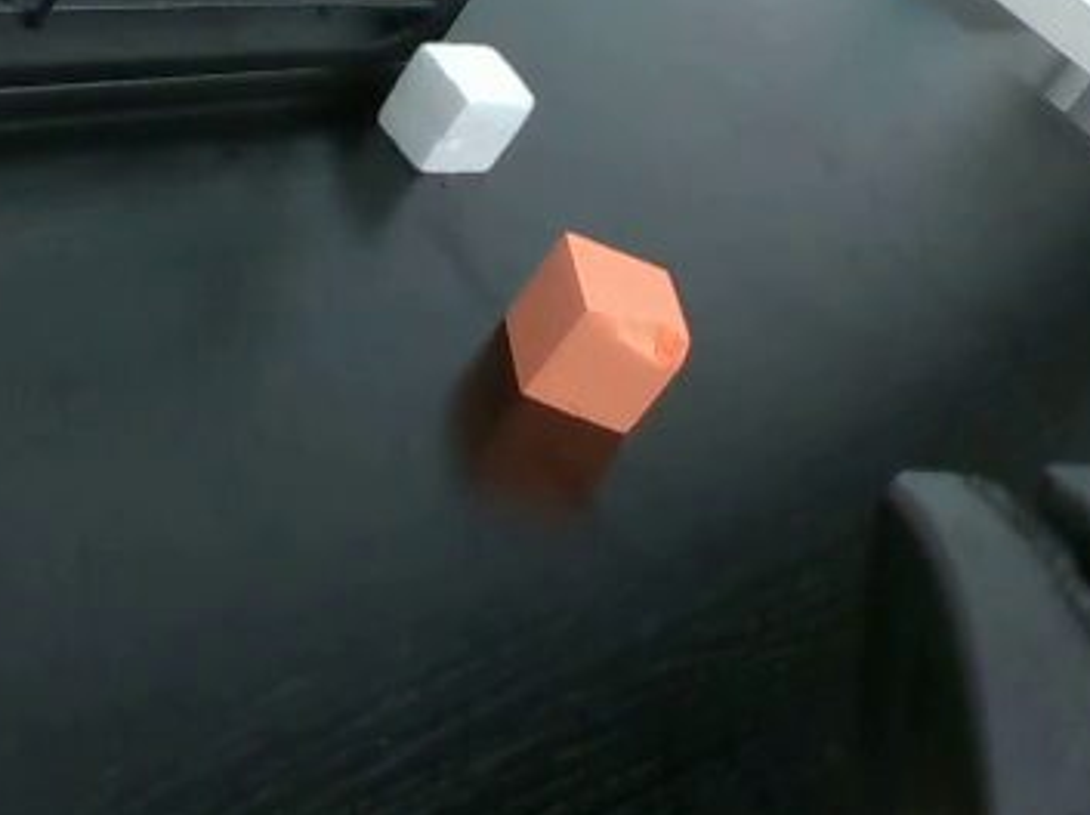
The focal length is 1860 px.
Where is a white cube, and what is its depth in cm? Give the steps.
Location: (458, 106)
Edges: (406, 156), (502, 60)
Apparent span = √((502 - 406)² + (156 - 60)²) = 136 px
Real span ≈ 4.7 cm
Distance from the camera = focal length × real span / apparent span = 1860 × 4.7 / 136 = 64.3 cm
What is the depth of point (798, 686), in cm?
48.3
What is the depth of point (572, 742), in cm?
42.8
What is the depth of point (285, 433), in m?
0.47
